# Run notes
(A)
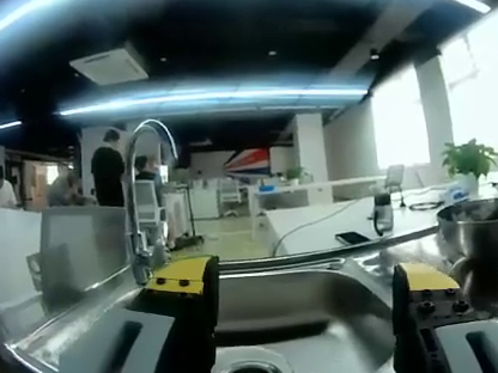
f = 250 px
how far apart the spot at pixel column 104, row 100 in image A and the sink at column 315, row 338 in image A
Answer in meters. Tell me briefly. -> Close to 5.28 m.
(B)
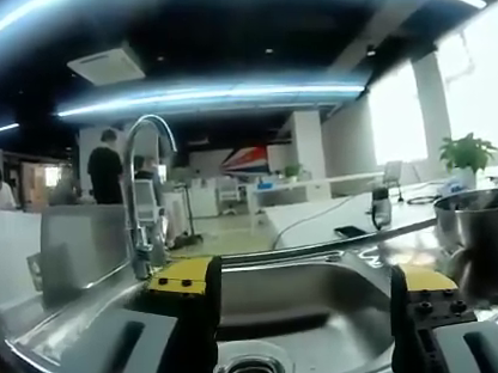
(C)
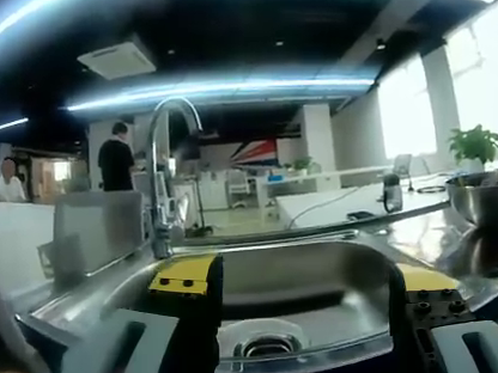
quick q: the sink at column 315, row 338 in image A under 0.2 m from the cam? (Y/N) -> N.
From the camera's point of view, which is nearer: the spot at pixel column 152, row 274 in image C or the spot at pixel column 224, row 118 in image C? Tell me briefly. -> Pretty sure it's the spot at pixel column 152, row 274 in image C.
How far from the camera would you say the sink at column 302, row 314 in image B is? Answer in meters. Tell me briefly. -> Looks like 0.51 m.
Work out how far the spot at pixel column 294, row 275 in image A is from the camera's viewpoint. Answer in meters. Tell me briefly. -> Close to 0.49 m.
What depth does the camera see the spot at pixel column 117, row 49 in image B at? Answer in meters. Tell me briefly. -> Depth: 2.56 m.
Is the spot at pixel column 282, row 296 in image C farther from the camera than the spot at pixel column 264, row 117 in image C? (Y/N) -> N.
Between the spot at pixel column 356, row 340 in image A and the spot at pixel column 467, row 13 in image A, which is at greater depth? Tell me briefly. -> The spot at pixel column 467, row 13 in image A, it's more distant.
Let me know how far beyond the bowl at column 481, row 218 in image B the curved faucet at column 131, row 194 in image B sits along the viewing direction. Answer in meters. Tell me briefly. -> It's 0.23 m farther away.
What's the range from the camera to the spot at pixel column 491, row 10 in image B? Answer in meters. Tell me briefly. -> I'd estimate 1.12 m.
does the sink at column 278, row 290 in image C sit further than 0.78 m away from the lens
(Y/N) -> N.
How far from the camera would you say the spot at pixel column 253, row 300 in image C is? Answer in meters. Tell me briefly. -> About 0.48 m.
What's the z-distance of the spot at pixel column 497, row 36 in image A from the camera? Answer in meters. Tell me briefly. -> 1.21 m.
